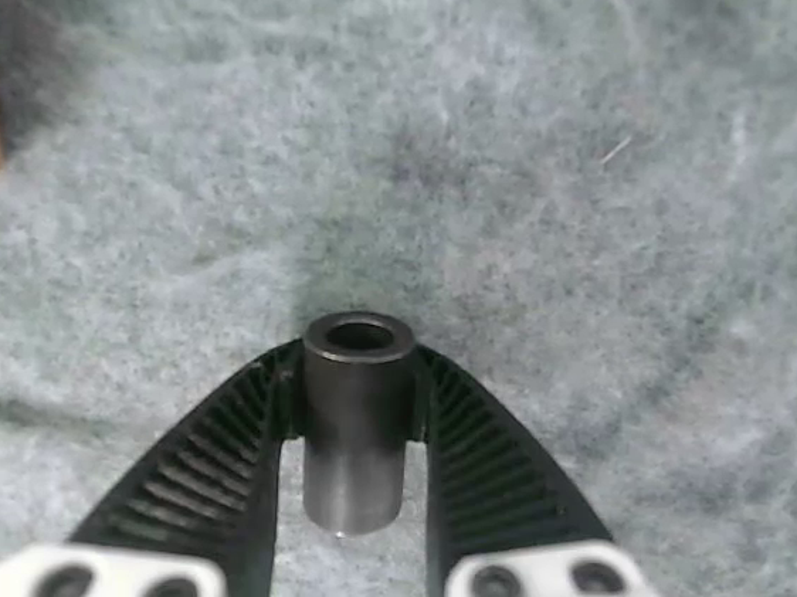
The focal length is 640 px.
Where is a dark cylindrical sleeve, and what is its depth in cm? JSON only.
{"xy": [358, 434], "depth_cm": 10.7}
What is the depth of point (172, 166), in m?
0.111
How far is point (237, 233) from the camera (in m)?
0.115
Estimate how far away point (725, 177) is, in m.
0.109
